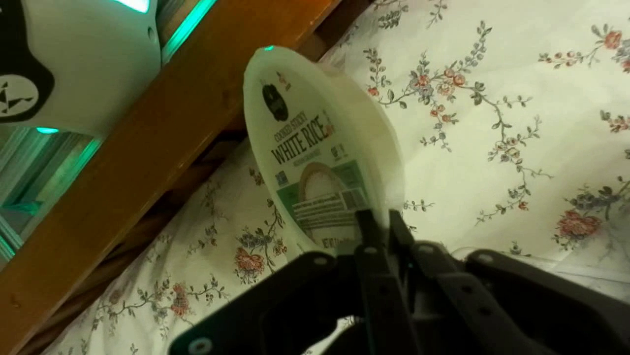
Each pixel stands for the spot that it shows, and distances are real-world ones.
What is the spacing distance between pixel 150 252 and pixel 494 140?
16.41 inches

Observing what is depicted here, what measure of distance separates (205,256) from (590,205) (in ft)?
1.320

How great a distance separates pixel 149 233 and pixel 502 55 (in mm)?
418

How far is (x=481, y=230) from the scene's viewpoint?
0.353 metres

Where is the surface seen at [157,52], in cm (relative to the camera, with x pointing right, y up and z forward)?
(-13.8, 11.0, 31.1)

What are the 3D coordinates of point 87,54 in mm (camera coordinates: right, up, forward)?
(-168, 91, 264)

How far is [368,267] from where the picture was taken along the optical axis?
0.112 metres

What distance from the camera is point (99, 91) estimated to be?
291 millimetres

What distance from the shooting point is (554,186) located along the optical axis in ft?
1.078

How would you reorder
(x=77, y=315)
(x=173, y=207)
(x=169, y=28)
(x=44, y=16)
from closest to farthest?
(x=44, y=16), (x=169, y=28), (x=173, y=207), (x=77, y=315)

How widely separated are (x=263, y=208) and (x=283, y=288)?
302mm

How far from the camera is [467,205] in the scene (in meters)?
0.351

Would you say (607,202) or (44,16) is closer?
(44,16)

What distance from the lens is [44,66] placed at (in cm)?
24.9

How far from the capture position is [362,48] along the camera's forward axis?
345mm

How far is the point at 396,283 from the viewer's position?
99mm

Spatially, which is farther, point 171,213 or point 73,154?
point 171,213

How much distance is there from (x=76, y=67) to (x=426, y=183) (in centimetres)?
31.0

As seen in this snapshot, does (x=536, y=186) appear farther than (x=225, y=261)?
No

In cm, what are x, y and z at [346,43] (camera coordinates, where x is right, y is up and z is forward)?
(2.8, 13.2, 34.8)

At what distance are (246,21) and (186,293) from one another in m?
0.341

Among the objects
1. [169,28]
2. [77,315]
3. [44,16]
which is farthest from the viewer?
[77,315]

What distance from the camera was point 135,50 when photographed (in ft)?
0.950
